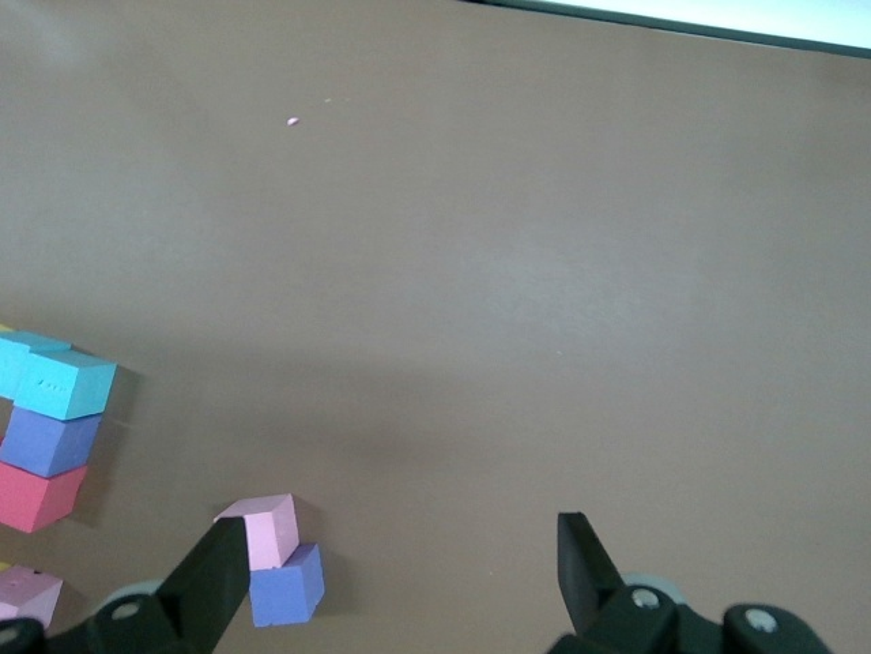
| Vertical end effector aim correction toward the light blue cube near (x=289, y=592) (wrist cam) | down |
| the light blue cube near (x=289, y=592) ahead of fingertips along the approach axis | 345 millimeters |
| the light blue cube near (x=289, y=592) lateral offset from jaws | 139 millimeters to the left |
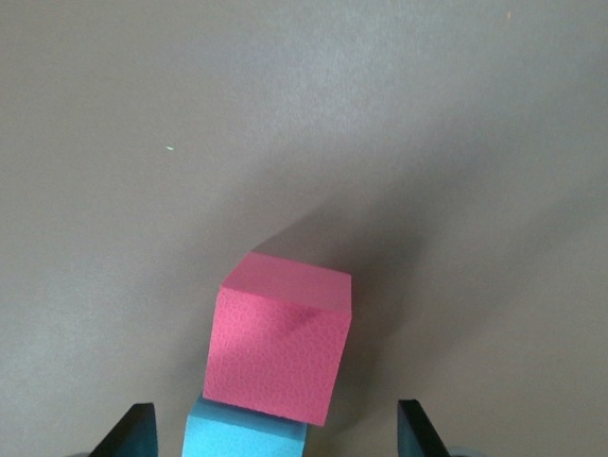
| Vertical end effector aim correction toward the pink block (wrist cam) | up |
| the light blue cube ahead of fingertips along the approach axis | 33 millimeters |
| the light blue cube lateral offset from jaws | 20 millimeters to the left |
